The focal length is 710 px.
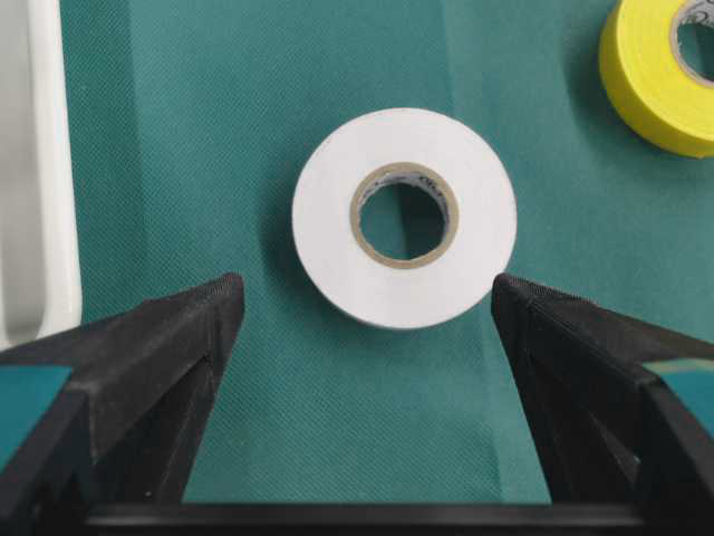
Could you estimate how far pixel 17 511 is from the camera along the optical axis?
0.083m

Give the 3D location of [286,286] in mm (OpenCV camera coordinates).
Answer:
(-21, 8, 252)

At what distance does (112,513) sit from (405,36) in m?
0.215

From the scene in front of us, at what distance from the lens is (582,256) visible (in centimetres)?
25.5

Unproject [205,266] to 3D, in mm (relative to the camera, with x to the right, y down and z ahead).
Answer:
(-49, 1, 252)

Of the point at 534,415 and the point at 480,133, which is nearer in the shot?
the point at 534,415

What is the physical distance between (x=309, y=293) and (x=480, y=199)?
0.221ft

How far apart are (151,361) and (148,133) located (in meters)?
0.162

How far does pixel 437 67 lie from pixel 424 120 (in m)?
0.034

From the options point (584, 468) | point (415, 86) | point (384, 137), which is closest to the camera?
point (584, 468)

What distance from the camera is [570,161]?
0.854 feet

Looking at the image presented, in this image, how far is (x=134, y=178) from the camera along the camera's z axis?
25.6cm

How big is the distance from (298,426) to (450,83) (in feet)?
0.447

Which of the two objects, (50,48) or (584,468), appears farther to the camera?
(50,48)

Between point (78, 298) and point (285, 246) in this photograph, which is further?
point (285, 246)

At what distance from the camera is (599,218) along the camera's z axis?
257mm

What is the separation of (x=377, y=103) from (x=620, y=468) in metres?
0.173

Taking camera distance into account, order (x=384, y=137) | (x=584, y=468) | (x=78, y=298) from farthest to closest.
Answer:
(x=384, y=137) → (x=78, y=298) → (x=584, y=468)

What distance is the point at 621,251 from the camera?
255 mm

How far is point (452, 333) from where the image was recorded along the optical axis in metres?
0.250

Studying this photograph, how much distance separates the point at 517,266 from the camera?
0.254 metres

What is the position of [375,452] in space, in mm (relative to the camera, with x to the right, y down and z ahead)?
(11, 65, 243)

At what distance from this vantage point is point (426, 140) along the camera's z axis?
0.242 metres
